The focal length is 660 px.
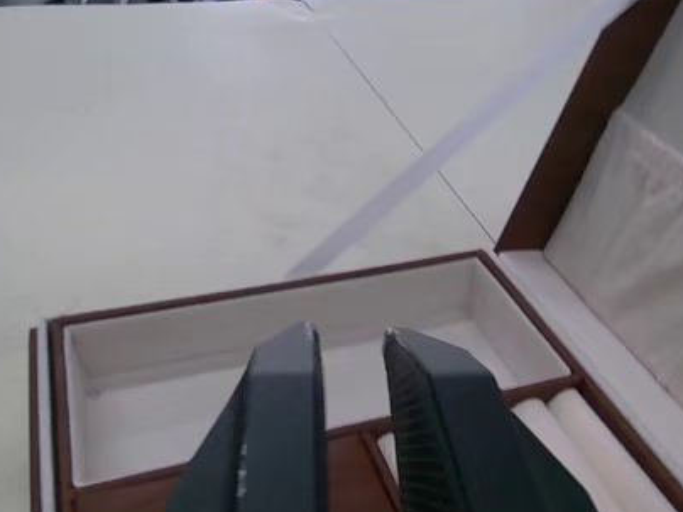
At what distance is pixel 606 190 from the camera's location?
23.9 cm

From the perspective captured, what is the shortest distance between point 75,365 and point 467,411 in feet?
0.53

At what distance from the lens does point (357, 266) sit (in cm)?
32.7

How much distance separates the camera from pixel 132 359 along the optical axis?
21.7 cm

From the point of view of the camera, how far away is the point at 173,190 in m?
0.36

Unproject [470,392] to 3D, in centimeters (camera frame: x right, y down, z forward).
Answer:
(1.5, 1.6, 7.7)

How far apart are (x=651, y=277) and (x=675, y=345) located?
0.91 inches

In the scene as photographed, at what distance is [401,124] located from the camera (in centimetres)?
45.7

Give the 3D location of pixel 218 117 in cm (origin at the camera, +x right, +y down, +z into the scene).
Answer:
(-8.1, -9.1, 43.7)

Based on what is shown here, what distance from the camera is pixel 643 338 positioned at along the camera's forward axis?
0.22 m

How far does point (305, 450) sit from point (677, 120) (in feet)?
0.65

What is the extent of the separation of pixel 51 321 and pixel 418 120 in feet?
1.04

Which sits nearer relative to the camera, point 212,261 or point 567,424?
point 567,424

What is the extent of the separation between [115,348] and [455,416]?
166mm

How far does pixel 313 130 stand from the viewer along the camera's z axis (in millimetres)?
435

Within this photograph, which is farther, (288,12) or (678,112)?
(288,12)

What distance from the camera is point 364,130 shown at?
44.2cm

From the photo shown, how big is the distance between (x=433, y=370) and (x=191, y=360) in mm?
161

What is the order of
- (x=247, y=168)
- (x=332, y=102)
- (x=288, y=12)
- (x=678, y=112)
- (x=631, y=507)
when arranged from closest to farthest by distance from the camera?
(x=631, y=507), (x=678, y=112), (x=247, y=168), (x=332, y=102), (x=288, y=12)

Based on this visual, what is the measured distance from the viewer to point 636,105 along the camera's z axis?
0.751ft

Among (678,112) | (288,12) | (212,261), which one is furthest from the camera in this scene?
(288,12)

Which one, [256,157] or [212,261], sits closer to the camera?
[212,261]

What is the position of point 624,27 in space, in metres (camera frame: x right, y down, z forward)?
(0.089, -0.071, 0.216)
